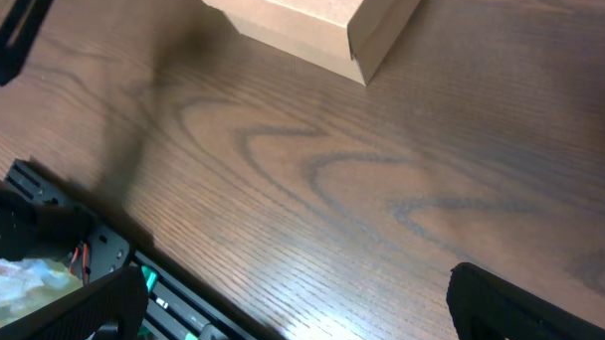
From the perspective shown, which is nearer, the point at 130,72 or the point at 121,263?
the point at 121,263

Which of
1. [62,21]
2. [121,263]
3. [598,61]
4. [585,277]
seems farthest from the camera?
[62,21]

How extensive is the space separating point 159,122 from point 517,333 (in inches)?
17.38

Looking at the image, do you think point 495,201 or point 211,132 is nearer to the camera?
point 495,201

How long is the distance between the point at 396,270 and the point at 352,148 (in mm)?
123

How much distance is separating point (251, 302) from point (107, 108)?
1.175 ft

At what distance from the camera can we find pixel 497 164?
282 mm

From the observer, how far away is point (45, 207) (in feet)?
1.168

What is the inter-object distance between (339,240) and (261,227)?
8.5 centimetres

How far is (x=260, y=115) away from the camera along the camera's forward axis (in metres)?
0.376

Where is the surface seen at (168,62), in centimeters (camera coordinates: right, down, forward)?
(-19.0, -15.3, 45.1)

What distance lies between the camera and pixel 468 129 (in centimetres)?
29.7

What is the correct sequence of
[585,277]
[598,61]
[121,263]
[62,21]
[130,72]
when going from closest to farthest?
[585,277]
[598,61]
[121,263]
[130,72]
[62,21]

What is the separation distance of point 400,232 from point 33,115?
611mm

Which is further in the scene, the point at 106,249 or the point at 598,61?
the point at 106,249

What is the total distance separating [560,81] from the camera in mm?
282

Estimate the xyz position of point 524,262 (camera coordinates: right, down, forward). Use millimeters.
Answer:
(176, 74, 257)

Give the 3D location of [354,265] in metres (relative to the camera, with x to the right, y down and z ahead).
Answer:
(0.048, 0.089, 0.299)

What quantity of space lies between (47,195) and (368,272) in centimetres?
43.1

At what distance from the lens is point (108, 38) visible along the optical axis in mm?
513

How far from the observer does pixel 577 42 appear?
28.5cm

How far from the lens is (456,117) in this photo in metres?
0.303

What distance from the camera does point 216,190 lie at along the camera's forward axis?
0.370 metres
